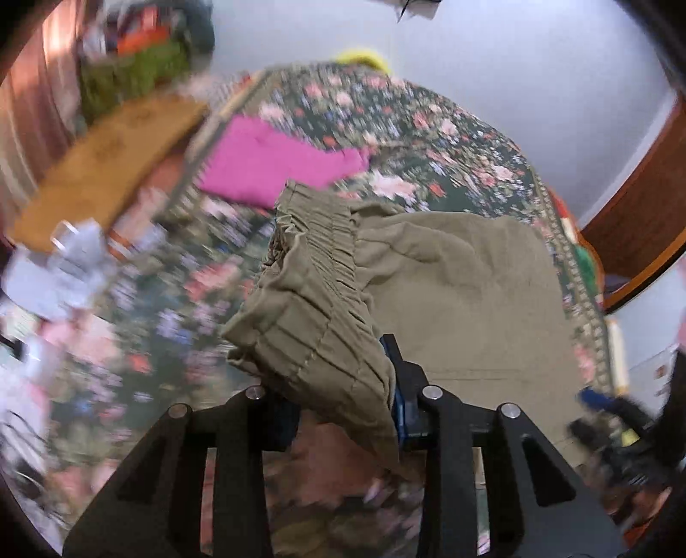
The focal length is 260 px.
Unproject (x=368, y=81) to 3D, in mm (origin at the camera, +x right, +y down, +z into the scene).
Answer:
(63, -499, 538)

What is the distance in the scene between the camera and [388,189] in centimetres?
28.0

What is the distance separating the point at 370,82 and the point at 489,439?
0.72 meters

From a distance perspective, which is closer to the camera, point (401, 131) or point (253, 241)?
point (253, 241)

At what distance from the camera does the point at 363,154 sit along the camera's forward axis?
0.42m

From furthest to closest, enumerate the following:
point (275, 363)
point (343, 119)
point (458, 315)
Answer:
1. point (343, 119)
2. point (458, 315)
3. point (275, 363)

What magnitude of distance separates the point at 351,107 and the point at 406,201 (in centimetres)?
38.3

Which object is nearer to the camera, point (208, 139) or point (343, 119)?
point (208, 139)

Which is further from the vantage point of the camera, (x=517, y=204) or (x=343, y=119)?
(x=343, y=119)

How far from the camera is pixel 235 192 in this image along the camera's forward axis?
0.32 metres

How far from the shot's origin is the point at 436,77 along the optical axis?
1.05m

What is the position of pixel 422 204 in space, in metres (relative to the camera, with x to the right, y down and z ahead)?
(0.089, -0.081, 0.282)

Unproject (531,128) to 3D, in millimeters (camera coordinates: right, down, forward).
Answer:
(1176, -929, 1151)

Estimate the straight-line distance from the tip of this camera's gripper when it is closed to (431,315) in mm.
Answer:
67

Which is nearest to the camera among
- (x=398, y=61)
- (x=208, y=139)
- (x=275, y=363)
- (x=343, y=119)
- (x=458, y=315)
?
(x=275, y=363)

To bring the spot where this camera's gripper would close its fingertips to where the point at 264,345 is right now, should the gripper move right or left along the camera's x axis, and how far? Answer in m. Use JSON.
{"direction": "left", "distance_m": 0.021}

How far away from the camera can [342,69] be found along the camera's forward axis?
538 millimetres

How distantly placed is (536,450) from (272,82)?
0.71m

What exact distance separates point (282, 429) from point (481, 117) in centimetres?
170.9

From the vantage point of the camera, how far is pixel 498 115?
3.761 ft

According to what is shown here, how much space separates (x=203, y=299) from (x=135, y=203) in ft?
1.09

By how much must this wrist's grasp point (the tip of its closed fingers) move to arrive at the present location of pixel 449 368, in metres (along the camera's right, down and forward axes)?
(0.062, 0.019, 0.009)

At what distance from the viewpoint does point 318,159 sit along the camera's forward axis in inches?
16.16

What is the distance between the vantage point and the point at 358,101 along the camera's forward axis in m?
0.51

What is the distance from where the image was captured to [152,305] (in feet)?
0.70

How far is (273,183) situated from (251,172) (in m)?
0.04

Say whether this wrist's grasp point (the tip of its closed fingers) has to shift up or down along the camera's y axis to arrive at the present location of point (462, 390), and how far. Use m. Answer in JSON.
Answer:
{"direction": "down", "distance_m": 0.031}
